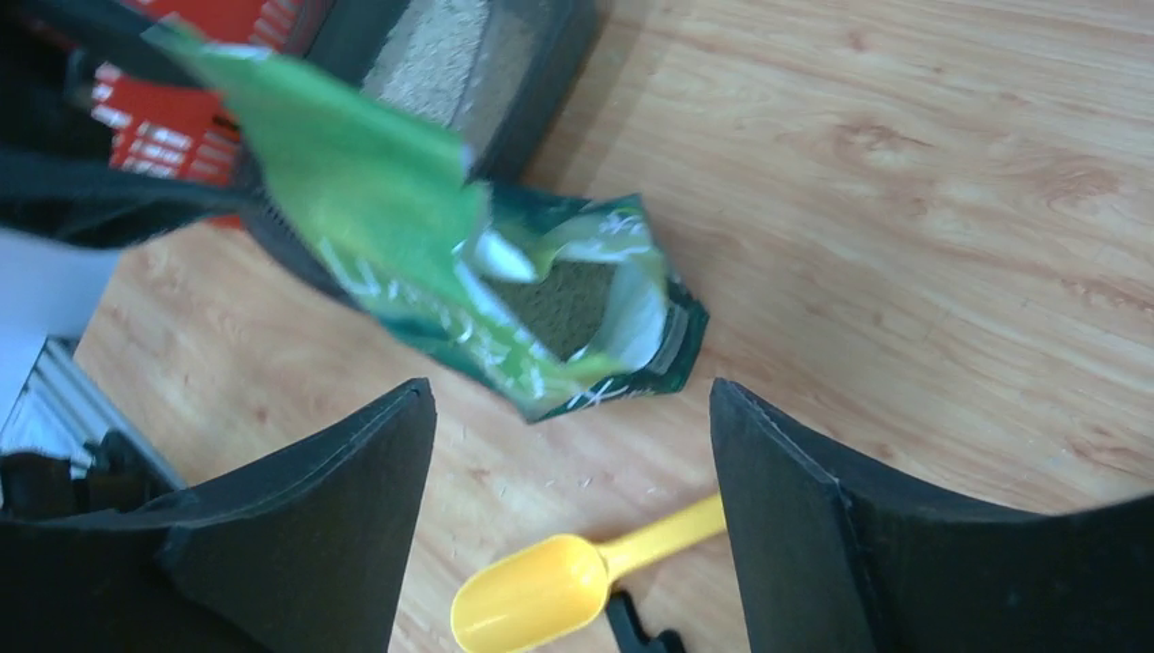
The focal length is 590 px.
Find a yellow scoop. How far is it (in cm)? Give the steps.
Position in the image: (531, 599)
Edge pixels: (573, 535), (605, 605)
Size in the image = √((605 − 573)² + (605 − 535)²) = 77 px
Physical size ≈ 4.8 cm
Depth = focal length × physical size / size in the image = 590 × 4.8 / 77 = 36.8 cm
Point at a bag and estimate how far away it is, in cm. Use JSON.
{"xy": [519, 279], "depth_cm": 23.9}
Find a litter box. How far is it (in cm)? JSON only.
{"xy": [486, 87], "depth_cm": 41.5}
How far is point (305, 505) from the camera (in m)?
0.08
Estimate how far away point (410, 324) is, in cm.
34.8
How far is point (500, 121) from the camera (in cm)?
43.3
